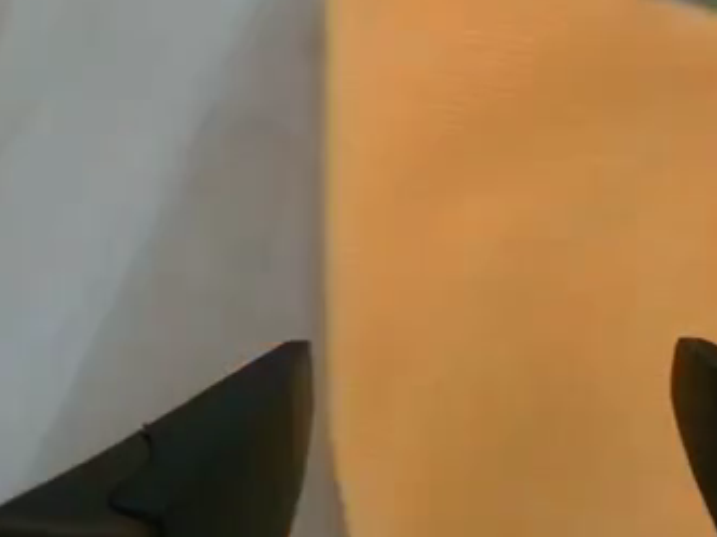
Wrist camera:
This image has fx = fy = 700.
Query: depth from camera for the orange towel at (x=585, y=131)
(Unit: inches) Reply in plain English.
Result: Depth: 6.8 inches.
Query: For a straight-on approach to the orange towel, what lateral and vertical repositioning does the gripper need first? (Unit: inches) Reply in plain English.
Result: Jog 1.1 inches to the right and 1.0 inches up.
